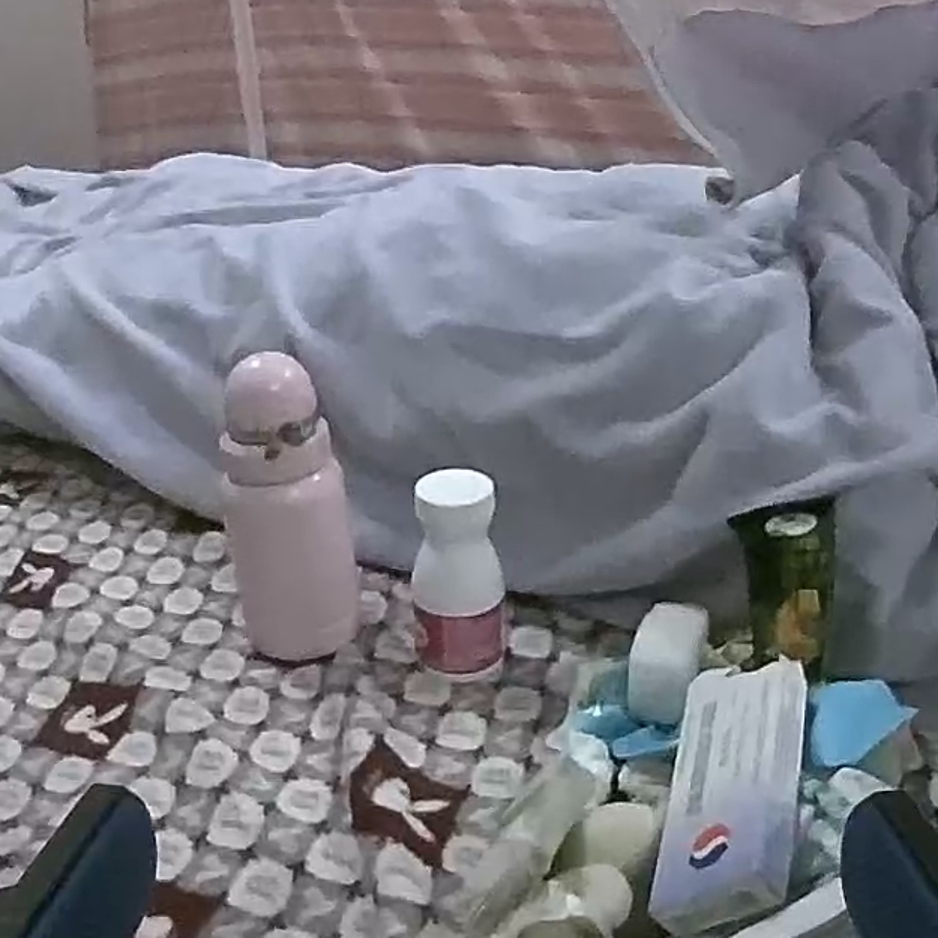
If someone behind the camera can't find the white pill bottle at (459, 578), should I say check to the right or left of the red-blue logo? Left
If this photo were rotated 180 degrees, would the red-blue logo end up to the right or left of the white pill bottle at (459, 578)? Left
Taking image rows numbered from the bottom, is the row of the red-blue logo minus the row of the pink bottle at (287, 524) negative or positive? Negative
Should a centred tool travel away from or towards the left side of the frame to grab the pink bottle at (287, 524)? Towards
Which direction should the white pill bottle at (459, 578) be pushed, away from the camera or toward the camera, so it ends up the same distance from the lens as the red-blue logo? Toward the camera
